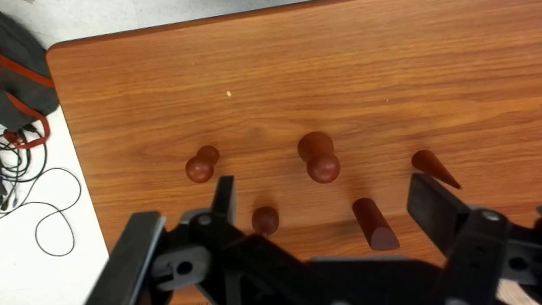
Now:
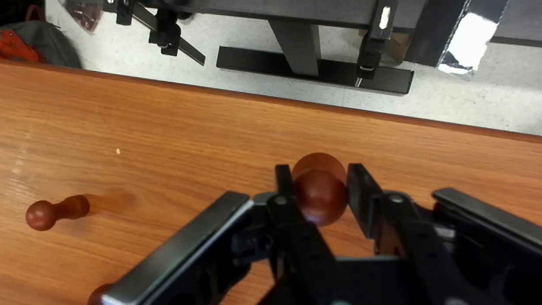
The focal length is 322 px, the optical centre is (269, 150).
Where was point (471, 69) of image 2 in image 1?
out of view
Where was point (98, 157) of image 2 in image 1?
[211, 106]
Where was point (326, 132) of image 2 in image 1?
[425, 9]
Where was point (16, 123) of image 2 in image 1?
[112, 102]
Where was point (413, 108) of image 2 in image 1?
out of view
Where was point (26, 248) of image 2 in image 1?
[170, 209]
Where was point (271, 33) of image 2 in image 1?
out of view
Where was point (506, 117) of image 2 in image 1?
out of view
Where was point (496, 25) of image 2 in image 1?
out of view
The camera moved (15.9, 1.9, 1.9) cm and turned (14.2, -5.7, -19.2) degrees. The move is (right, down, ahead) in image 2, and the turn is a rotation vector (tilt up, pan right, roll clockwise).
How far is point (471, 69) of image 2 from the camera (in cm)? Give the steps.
Match in image 1: out of view, so can't triangulate
Estimated depth ≈ 29.4 cm
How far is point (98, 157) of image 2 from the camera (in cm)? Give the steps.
Match in image 1: (211, 106)
Lens distortion: small
Without the rotation = (211, 106) rotated by (-14.2, 5.7, 19.2) degrees = (248, 174)
Disparity in x = 248 - 98 = 150 px
Pixels from centre = 248 - 269 = -21 px
Depth = (focal length × move right - pixels from centre × move ahead) / disparity = (322 × 15.9 - (-21) × 1.9) / 150 = (5119.8 - (-39.9)) / 150 = 5159.7 / 150 = 34.4 cm
